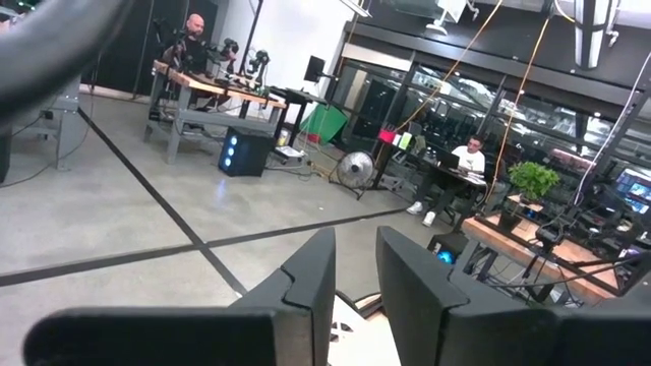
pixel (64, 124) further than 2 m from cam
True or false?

True

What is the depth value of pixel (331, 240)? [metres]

Around 0.09 m

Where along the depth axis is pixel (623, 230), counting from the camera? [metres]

Around 2.11 m

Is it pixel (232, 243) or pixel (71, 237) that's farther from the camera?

Pixel (232, 243)

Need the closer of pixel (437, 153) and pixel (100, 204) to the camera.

Pixel (100, 204)

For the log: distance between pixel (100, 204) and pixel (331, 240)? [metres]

Around 2.56 m

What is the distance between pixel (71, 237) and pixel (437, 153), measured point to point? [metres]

Around 3.43 m

